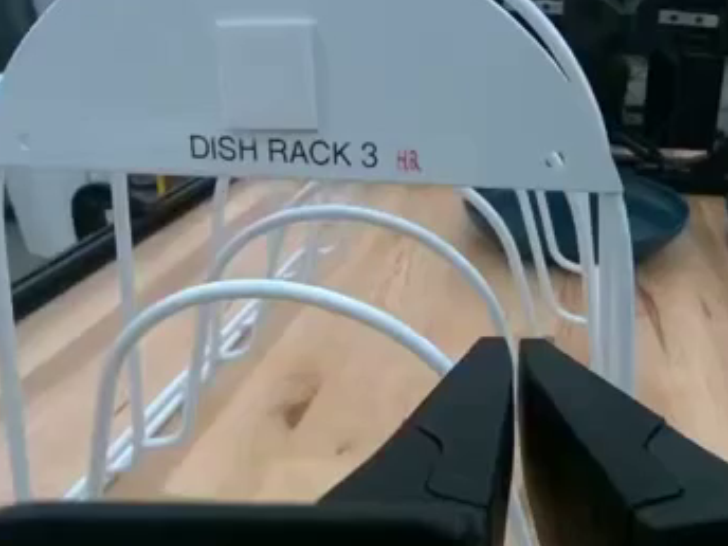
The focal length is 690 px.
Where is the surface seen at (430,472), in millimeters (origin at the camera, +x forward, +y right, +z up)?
(64, 6, -19)

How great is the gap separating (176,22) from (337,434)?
0.857ft

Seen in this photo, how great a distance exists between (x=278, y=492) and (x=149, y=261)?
30.5 cm

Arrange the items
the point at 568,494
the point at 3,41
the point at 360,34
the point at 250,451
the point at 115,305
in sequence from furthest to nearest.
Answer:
1. the point at 3,41
2. the point at 115,305
3. the point at 250,451
4. the point at 360,34
5. the point at 568,494

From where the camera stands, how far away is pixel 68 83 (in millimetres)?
163

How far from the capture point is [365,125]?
0.495 feet

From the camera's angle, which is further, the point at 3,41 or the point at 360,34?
the point at 3,41

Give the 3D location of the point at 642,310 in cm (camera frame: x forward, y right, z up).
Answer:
(47.6, 20.2, -2.7)

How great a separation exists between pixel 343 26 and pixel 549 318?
1.193 ft

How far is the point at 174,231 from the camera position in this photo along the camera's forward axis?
64.5 centimetres

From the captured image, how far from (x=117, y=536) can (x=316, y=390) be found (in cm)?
37.8

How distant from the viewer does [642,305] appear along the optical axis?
482 millimetres

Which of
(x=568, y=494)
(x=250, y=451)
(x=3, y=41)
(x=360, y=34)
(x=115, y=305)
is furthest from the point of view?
(x=3, y=41)

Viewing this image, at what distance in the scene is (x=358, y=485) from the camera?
6.4 cm

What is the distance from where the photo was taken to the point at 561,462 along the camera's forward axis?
7.9 centimetres

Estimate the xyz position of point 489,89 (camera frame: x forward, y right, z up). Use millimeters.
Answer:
(146, 28, 40)

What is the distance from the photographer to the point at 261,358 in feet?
1.46

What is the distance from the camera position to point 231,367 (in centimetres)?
43.8

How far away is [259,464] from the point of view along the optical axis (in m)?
0.36

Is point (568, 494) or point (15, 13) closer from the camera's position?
point (568, 494)

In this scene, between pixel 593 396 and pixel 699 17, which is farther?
pixel 699 17

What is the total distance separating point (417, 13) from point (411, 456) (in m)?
0.11

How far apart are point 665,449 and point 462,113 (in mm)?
98
